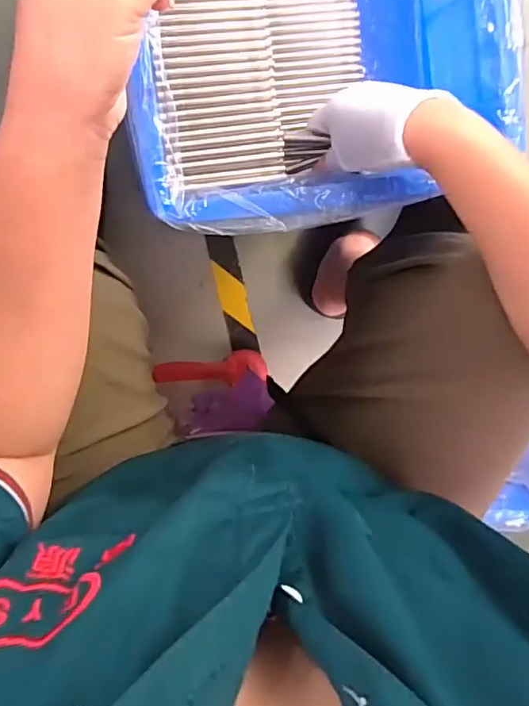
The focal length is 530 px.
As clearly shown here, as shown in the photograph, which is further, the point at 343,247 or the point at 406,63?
the point at 343,247

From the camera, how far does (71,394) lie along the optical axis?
12.76 inches

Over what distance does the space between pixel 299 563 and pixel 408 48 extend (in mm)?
446

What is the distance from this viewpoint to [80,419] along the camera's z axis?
379 mm

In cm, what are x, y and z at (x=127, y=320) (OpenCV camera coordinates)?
(-10.8, -2.9, 41.5)

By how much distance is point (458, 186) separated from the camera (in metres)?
0.344

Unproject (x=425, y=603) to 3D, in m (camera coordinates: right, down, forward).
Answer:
(0.061, 0.091, 0.238)

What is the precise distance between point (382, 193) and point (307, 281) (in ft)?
1.352

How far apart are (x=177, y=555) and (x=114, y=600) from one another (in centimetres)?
3.3

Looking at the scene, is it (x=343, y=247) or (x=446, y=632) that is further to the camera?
(x=343, y=247)

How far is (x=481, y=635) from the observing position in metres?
0.229

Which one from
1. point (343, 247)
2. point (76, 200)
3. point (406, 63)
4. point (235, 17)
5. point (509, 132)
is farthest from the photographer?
point (343, 247)

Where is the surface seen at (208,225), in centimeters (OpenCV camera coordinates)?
(-4.2, -9.7, 38.3)

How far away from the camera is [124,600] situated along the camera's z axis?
216 millimetres

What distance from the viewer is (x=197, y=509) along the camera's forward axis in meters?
0.273

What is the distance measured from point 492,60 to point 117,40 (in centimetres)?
33.2

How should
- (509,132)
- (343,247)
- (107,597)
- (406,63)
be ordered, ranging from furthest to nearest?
1. (343,247)
2. (406,63)
3. (509,132)
4. (107,597)

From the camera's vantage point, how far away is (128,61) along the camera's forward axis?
0.687 feet

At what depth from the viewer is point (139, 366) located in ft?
1.430

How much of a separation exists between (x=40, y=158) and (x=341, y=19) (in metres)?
0.341

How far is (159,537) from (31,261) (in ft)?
0.452

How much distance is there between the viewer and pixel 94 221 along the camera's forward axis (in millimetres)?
279
